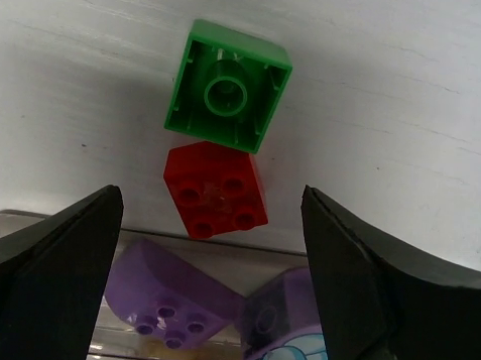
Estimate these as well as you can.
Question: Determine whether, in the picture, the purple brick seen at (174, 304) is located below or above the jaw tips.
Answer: below

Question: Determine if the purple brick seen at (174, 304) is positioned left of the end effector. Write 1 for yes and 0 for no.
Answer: 1

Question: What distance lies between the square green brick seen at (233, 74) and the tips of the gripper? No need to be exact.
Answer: 5 centimetres

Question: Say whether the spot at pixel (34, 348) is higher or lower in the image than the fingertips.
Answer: lower

